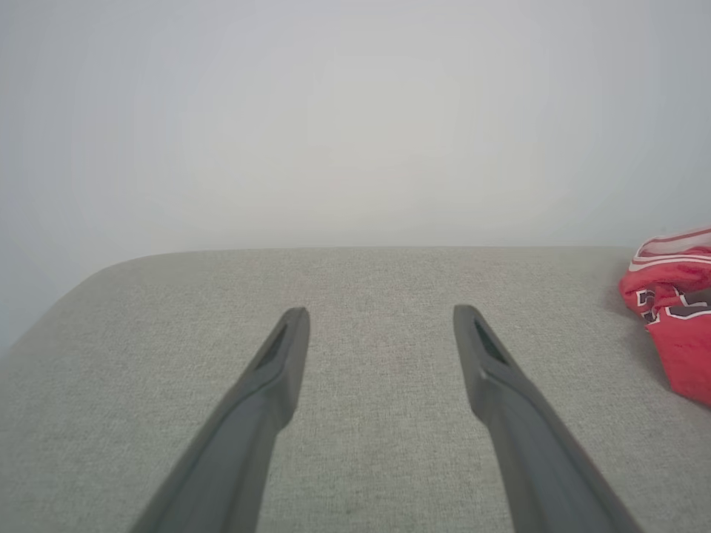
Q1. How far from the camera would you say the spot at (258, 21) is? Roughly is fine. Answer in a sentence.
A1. That's 497 mm.

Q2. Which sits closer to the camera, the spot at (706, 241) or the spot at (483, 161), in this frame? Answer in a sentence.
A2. The spot at (706, 241) is closer.

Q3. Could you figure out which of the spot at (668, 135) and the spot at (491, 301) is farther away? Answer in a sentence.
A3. The spot at (668, 135) is deeper.

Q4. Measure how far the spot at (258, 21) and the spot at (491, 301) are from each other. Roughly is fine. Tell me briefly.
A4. Estimated: 469 mm.

